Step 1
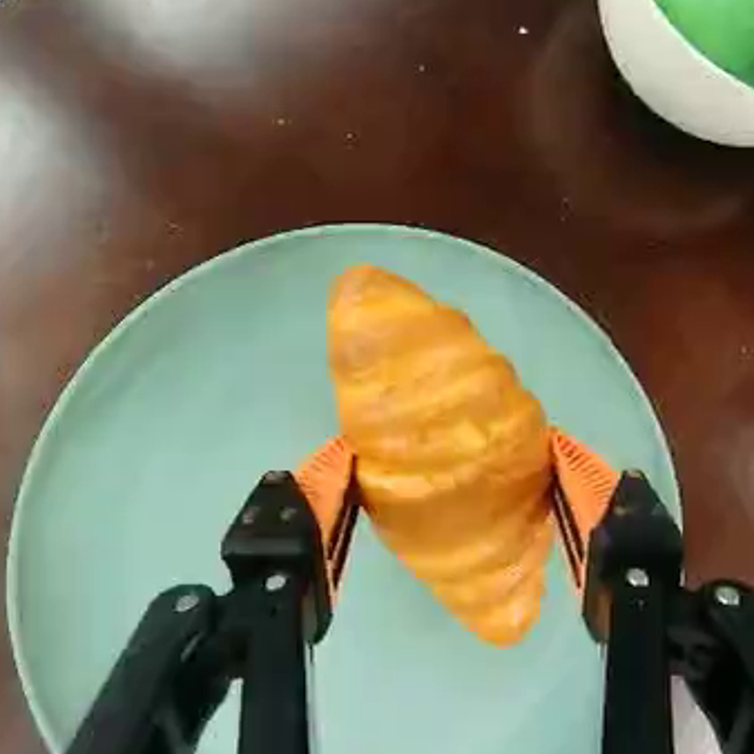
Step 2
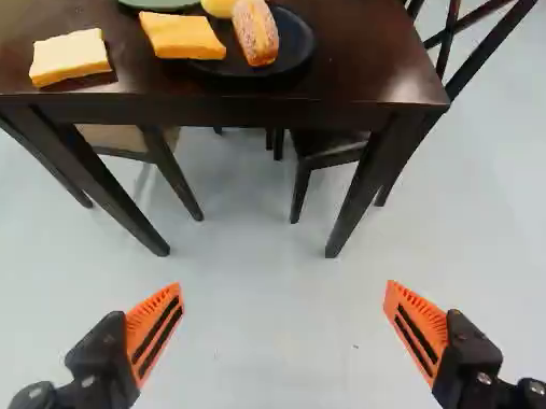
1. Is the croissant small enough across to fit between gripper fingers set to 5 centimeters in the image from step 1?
no
